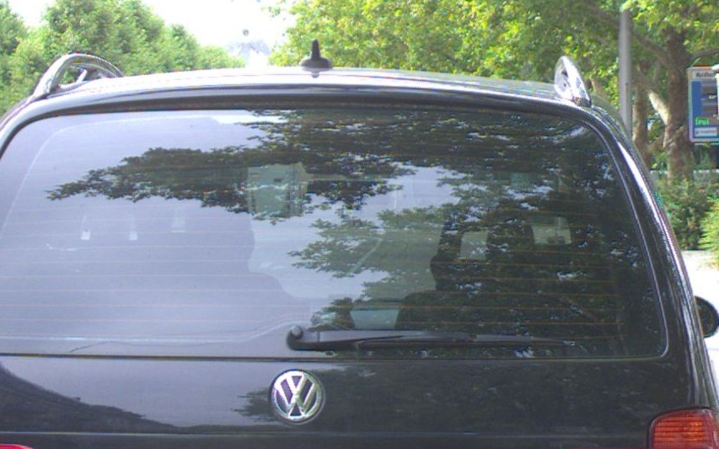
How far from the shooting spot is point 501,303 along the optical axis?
5.27 metres

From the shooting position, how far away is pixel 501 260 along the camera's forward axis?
5.21m

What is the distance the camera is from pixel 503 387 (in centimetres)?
514

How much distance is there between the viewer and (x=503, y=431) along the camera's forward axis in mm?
5140

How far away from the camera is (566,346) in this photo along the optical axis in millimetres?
5237

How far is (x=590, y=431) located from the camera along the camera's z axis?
512cm

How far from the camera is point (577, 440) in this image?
16.9ft
